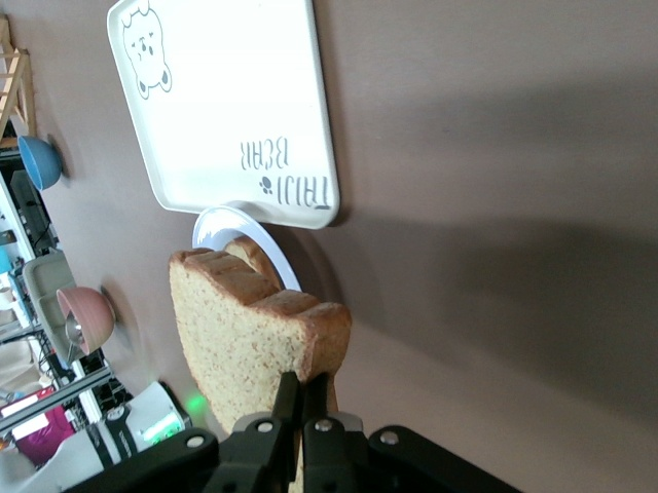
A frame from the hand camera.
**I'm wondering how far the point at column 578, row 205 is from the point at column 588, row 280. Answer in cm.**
Approximately 4.6 cm.

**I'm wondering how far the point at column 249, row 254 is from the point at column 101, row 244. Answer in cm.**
Approximately 73.2 cm.

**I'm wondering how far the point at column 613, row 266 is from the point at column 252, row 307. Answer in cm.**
Approximately 19.9 cm.

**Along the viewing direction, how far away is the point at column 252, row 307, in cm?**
Approximately 17.3 cm.

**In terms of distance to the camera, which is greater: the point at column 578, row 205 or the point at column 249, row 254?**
The point at column 249, row 254.

